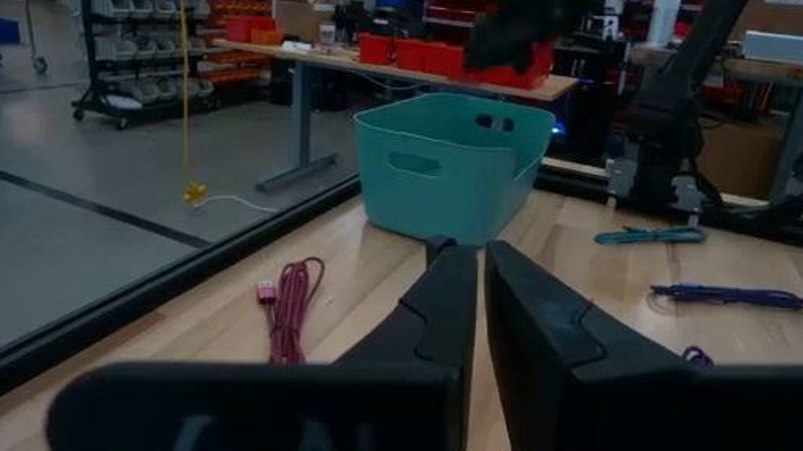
you're the gripper. is the teal bin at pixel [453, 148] less than 20 cm from your fingertips? Answer in JSON. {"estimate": false}
